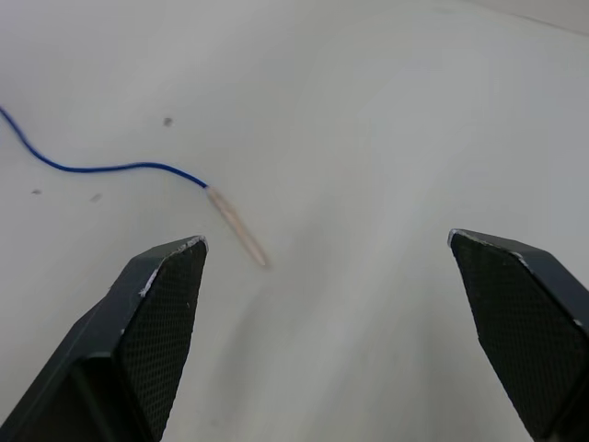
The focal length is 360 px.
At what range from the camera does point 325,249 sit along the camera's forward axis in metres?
0.155

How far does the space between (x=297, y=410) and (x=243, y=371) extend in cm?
2.3

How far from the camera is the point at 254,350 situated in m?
0.131

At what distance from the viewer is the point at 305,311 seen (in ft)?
0.460

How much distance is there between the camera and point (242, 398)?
4.79 inches

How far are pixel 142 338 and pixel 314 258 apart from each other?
0.097m

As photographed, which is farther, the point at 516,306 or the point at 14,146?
the point at 14,146

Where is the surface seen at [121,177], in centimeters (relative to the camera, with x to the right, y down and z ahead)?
(-8.7, -2.1, 17.9)

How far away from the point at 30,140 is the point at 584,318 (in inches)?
9.50

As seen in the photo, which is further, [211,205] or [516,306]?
[211,205]

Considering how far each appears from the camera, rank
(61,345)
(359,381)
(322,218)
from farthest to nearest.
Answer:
(322,218), (359,381), (61,345)

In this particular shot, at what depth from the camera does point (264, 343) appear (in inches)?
5.23

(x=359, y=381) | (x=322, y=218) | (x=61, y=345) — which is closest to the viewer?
(x=61, y=345)

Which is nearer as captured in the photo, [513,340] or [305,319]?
[513,340]

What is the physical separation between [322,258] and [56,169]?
0.144 metres

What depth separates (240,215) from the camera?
0.165 meters

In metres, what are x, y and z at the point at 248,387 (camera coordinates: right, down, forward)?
(-0.016, 0.058, 0.124)

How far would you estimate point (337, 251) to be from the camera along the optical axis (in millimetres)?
154

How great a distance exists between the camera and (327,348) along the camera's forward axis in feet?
0.434

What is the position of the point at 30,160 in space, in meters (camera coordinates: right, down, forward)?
(-0.139, -0.030, 0.187)

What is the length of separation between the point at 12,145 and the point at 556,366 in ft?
0.808

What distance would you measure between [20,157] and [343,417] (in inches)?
7.92

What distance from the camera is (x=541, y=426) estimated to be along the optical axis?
6.6 cm
